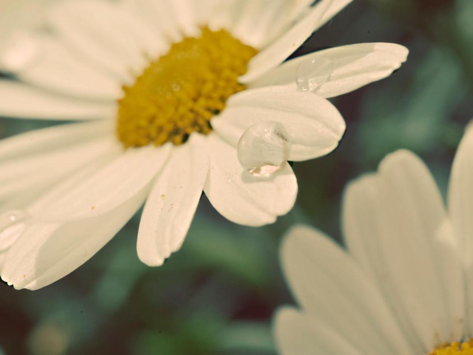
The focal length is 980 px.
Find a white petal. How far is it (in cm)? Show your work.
Position in the image: (407, 247)
Opposite edges: (380, 164), (440, 343)
Apparent size = sqrt((440 - 380)^2 + (343 - 164)^2) = 189 px
True size: about 1.6 cm
Depth = focal length * true size / apparent size = 980 * 1.6 / 189 = 8.3 cm
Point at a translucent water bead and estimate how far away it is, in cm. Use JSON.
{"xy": [263, 148], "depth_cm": 8.1}
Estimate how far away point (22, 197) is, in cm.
9.9
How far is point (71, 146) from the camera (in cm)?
10.8
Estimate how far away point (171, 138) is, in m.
0.10
